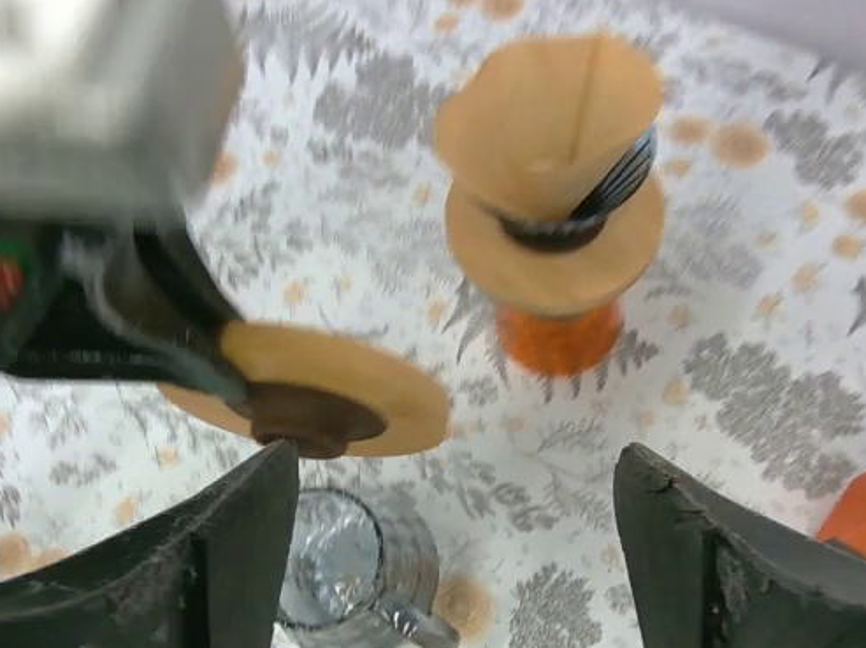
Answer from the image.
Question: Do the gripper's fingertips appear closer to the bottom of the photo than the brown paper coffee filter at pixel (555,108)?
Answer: Yes.

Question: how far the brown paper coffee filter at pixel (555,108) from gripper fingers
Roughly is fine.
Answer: Around 25 cm, I'd say.

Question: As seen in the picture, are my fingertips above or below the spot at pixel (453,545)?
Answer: In the picture, the fingertips are above the spot at pixel (453,545).

